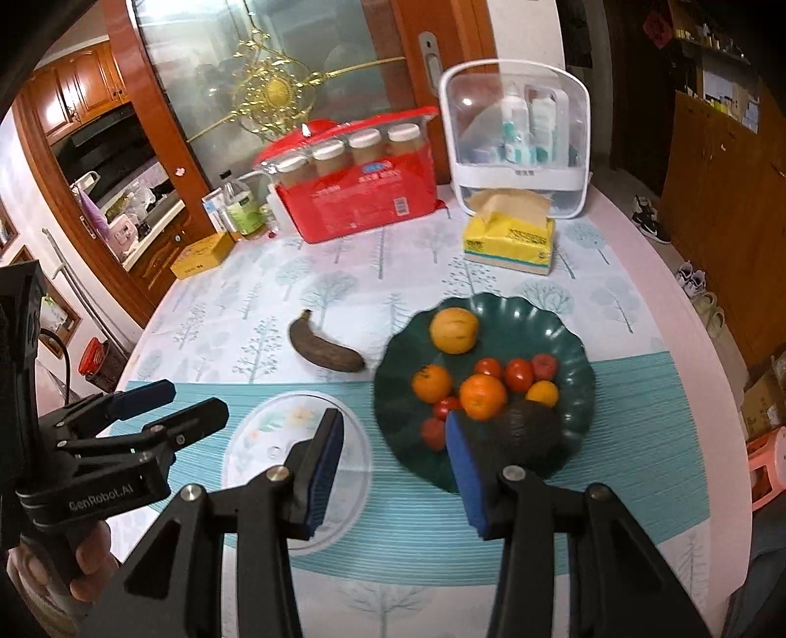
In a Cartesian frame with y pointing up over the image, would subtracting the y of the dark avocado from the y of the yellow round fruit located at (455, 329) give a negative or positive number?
Positive.
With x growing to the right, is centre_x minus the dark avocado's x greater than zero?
No.
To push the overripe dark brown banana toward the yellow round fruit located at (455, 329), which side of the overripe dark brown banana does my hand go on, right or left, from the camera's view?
Left.
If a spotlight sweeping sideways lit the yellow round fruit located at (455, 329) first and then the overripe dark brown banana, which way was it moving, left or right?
Left.
